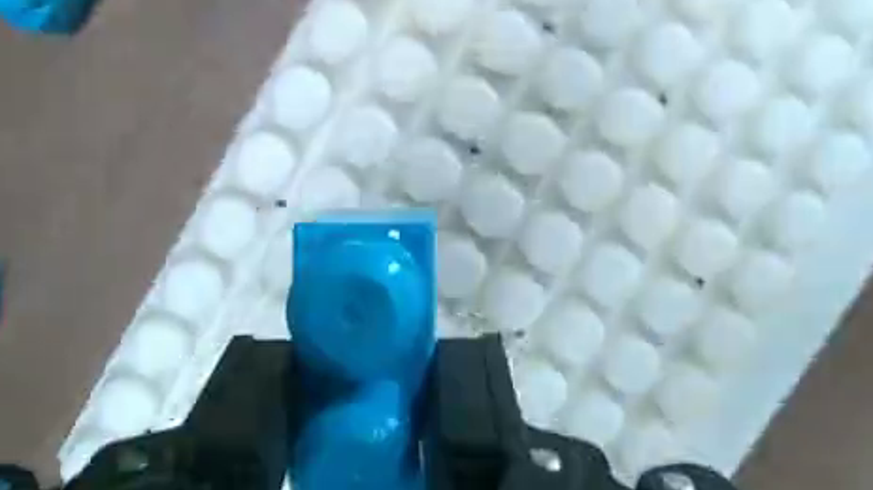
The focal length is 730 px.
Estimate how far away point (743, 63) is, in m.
0.313
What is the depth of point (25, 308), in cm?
34.6
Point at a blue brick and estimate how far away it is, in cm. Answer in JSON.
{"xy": [362, 291], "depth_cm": 12.9}
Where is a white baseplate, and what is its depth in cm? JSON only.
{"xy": [674, 121], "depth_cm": 31.7}
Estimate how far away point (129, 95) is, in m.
0.333
